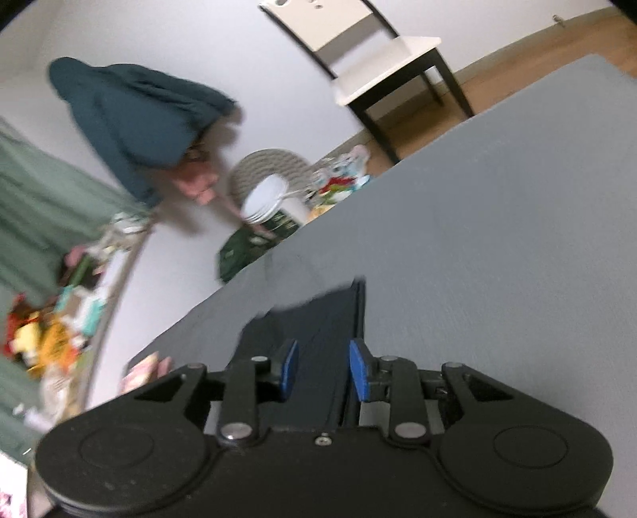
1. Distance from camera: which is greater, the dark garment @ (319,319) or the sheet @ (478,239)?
dark garment
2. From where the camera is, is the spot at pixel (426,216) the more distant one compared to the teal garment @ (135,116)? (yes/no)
no
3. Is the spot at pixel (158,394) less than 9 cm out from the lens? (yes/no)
yes
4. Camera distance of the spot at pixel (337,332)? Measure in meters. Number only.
0.275
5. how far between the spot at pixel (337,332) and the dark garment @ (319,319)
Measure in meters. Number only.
0.037
